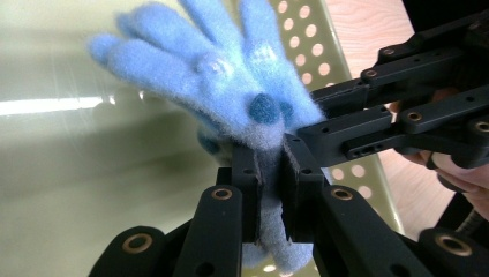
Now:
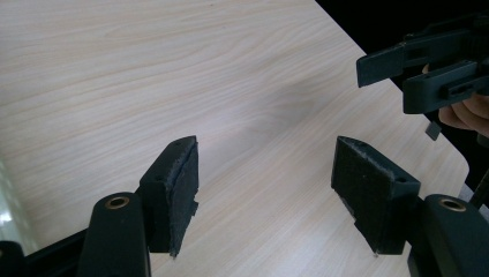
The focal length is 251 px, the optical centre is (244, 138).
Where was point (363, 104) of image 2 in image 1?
hidden
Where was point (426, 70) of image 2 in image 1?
moved
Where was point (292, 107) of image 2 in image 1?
hidden
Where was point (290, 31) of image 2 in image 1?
[387, 16]
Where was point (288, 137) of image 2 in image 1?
hidden
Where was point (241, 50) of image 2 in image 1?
[360, 16]
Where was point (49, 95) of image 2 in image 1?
out of view
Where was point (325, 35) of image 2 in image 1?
[407, 30]
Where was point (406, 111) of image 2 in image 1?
moved
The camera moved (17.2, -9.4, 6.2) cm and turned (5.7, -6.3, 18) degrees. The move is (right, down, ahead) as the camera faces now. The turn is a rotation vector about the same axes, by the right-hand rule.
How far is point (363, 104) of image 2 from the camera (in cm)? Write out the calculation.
Match in image 1: hidden, so can't triangulate
Depth by eye ≈ 38.8 cm
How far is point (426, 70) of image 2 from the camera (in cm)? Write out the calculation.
Match in image 1: it moved, so can't triangulate
Depth by eye ≈ 21.2 cm
